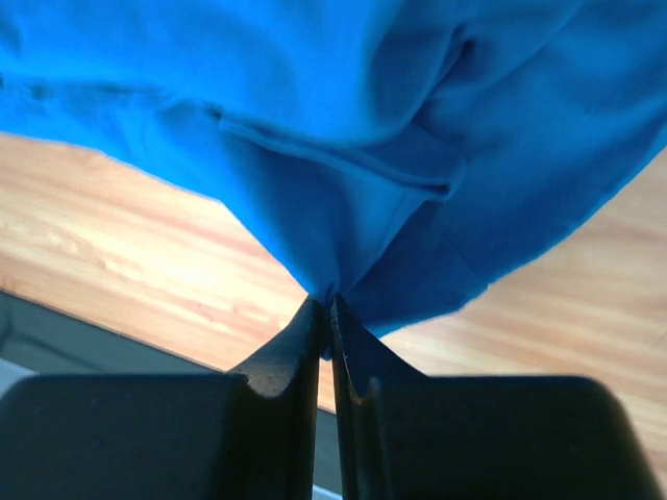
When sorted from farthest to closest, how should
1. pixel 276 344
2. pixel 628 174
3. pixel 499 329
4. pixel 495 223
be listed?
pixel 499 329 → pixel 495 223 → pixel 628 174 → pixel 276 344

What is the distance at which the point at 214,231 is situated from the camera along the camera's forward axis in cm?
20.1

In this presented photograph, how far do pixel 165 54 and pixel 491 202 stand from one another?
0.124 metres

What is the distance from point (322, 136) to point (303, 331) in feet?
0.217

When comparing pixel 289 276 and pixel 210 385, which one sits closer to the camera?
pixel 210 385

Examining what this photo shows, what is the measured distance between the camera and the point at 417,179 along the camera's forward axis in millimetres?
141

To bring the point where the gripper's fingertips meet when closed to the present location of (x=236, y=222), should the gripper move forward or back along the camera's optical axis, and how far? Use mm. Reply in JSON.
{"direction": "forward", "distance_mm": 43}

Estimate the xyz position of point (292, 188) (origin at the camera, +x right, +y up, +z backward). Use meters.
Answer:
(-0.013, 0.022, -0.145)

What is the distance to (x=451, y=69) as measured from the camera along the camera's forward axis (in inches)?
4.85

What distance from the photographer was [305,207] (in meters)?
0.145

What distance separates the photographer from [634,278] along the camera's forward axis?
14.6cm

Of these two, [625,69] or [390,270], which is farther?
[390,270]

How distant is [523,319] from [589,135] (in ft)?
0.273

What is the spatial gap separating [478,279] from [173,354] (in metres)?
0.230

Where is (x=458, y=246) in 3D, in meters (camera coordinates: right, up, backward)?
(0.050, 0.001, -0.156)

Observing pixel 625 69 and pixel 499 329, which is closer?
pixel 625 69

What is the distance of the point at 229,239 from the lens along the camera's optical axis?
0.201 m

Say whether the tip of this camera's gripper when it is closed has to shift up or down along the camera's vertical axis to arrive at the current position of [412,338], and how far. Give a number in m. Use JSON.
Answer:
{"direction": "down", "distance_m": 0.025}

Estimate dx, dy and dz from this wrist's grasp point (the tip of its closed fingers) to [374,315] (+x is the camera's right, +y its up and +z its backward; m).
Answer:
(0.019, -0.006, -0.010)

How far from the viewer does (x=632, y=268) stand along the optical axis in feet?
0.472

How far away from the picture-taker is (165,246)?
8.69 inches

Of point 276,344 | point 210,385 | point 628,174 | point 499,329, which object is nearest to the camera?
point 210,385

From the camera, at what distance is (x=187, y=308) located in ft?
0.824

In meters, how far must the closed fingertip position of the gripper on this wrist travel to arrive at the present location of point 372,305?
0.021

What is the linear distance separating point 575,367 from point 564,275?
2.16 inches

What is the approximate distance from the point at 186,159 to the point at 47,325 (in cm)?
26.3

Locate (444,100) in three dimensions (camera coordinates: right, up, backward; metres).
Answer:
(0.037, 0.048, -0.130)
